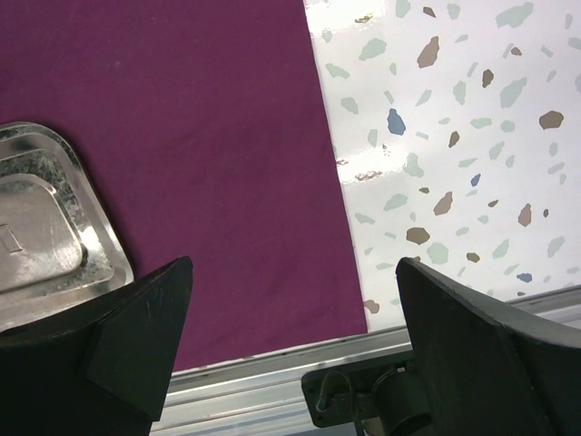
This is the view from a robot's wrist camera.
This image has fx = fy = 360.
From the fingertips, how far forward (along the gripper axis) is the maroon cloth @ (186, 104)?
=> 15.3 centimeters
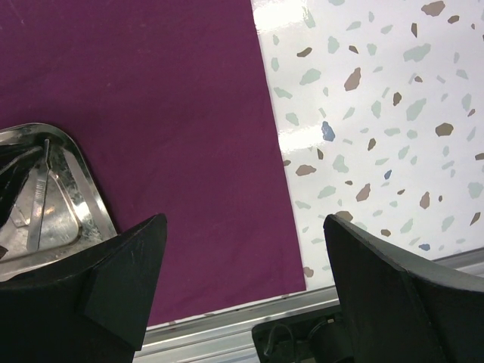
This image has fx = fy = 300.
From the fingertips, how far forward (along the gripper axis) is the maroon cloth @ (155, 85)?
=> 15.6 centimeters
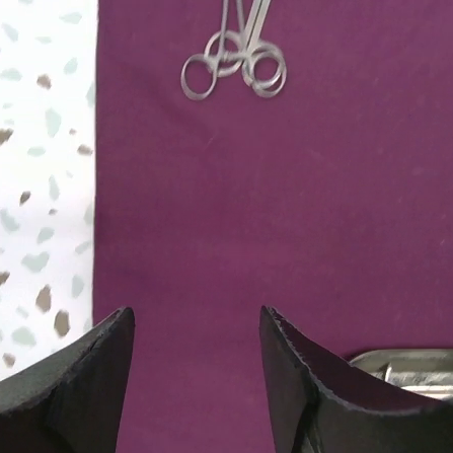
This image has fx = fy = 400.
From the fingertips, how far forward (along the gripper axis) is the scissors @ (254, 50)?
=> 19.9 centimeters
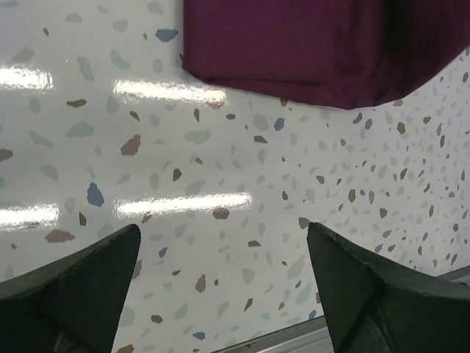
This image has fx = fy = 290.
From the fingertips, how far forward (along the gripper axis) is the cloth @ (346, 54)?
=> 23.3 centimeters
